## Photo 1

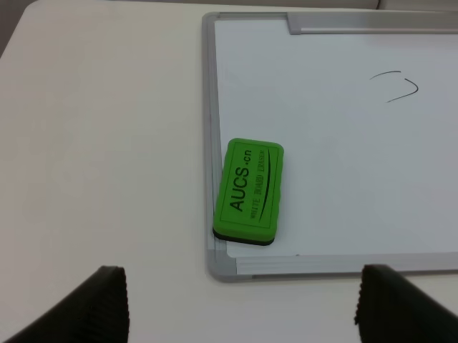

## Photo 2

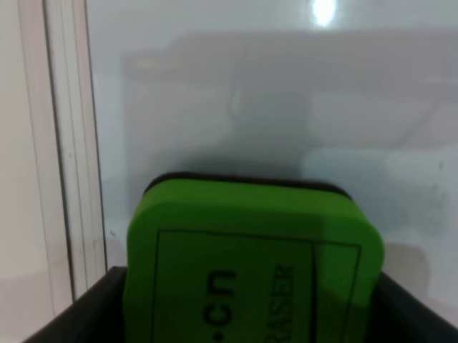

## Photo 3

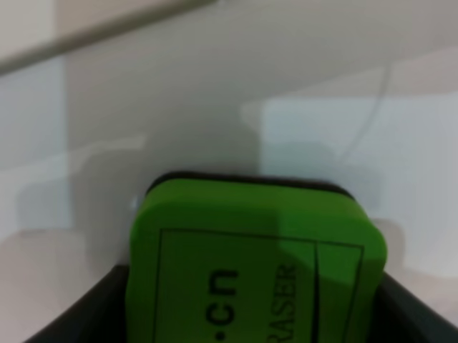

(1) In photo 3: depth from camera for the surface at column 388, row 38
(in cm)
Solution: 10.5 cm
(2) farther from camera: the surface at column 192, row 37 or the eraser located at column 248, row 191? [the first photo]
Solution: the surface at column 192, row 37
